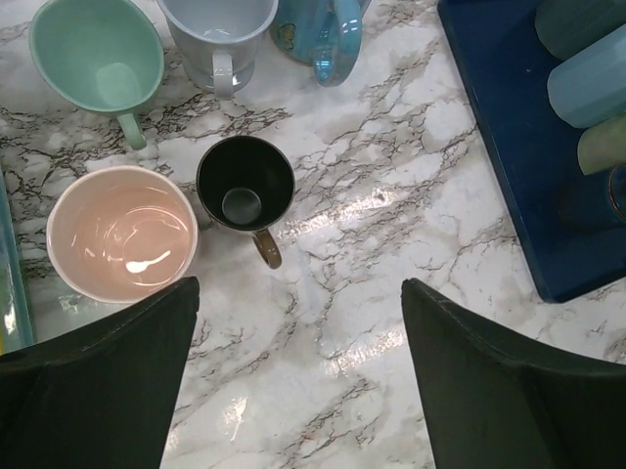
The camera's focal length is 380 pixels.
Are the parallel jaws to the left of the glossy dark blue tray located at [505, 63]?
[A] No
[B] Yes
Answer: B
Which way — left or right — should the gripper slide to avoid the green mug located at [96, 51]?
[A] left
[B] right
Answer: B
